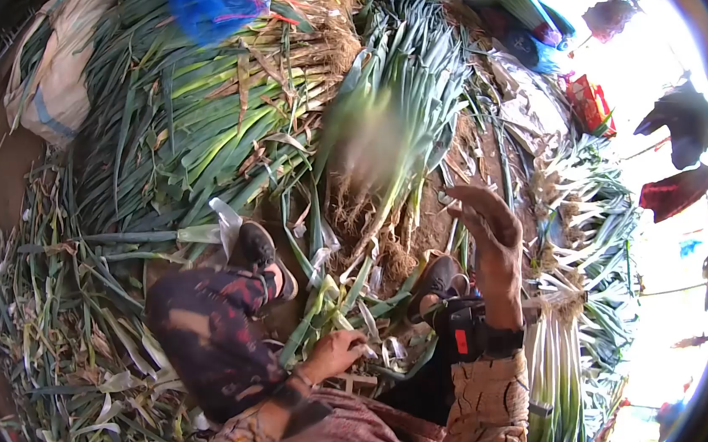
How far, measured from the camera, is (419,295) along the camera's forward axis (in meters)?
0.742

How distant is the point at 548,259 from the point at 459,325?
0.941 m

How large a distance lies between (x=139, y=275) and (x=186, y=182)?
0.341 m

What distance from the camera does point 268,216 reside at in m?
0.744

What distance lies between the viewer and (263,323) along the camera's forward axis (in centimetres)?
67.1

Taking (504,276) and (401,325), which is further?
(401,325)

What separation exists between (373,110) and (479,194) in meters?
0.637

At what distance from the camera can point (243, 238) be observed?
68.1 centimetres

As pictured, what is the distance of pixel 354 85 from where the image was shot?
707 mm

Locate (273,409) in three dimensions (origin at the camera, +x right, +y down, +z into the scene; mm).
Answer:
(-113, 280, 297)

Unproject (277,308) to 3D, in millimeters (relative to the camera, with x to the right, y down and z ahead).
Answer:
(-216, 252, 693)

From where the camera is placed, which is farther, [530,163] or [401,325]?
[530,163]

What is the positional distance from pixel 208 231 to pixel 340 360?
554 mm

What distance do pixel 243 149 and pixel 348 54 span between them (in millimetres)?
416

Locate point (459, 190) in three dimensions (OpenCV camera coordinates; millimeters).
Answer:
(110, -31, 253)

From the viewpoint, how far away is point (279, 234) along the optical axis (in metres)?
0.747

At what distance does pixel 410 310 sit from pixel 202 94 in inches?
35.02

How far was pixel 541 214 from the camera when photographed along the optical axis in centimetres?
94.7

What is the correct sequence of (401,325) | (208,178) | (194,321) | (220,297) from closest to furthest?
(194,321), (220,297), (208,178), (401,325)

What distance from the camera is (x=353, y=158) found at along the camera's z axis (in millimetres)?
776

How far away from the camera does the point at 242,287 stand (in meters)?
0.418

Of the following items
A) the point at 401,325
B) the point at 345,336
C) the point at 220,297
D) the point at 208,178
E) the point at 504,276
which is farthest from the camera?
the point at 401,325
